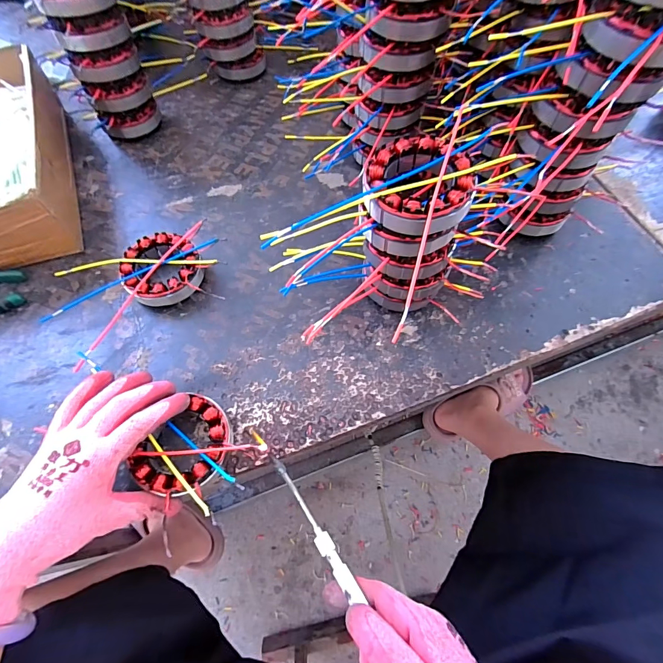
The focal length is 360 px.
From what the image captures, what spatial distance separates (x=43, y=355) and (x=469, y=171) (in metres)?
0.448

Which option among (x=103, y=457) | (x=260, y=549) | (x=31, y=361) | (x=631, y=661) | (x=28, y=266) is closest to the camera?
(x=103, y=457)

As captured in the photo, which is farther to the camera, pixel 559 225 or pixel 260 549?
pixel 260 549

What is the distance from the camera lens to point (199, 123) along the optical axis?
560 millimetres

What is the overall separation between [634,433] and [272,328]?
37.23 inches

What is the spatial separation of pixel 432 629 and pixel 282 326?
286 mm

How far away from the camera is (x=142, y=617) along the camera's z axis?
0.378 m

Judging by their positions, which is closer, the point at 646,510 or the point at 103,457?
the point at 103,457

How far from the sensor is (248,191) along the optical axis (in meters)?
0.496

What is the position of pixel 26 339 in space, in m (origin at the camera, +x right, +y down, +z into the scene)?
(-0.328, 0.009, 0.392)

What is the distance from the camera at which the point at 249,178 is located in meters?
0.509

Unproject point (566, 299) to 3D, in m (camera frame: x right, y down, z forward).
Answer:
(0.267, -0.037, 0.415)

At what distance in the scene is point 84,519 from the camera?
0.845 feet

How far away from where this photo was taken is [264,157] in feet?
1.738

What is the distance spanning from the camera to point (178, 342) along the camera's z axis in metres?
0.396

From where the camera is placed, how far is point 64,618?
0.305 metres

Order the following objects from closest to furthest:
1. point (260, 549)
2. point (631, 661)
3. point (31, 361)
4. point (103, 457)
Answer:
point (103, 457) < point (631, 661) < point (31, 361) < point (260, 549)

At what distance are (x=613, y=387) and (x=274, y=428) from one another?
956mm

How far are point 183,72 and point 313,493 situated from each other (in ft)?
2.783

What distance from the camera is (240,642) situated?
724 millimetres

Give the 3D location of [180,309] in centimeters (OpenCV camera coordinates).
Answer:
(-17.1, -2.5, 41.3)

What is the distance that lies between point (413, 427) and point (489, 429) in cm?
17.2

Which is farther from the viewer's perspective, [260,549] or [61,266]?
[260,549]
